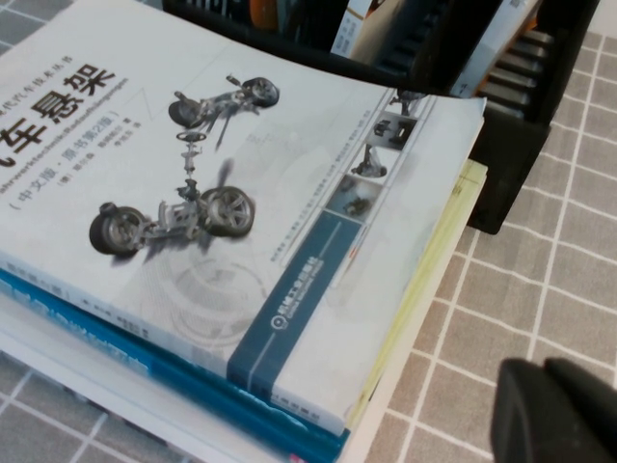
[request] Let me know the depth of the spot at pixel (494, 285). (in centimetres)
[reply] Somewhere near 36.1 cm.
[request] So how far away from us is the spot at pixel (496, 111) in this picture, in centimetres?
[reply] Its depth is about 32.0 cm.
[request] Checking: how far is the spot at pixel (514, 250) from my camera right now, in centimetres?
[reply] Estimated at 37.8 cm.
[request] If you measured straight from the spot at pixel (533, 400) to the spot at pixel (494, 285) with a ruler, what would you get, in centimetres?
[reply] Estimated: 27.7 cm.
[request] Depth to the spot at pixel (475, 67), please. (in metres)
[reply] Approximately 0.377 m.
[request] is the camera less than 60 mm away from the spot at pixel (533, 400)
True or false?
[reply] false
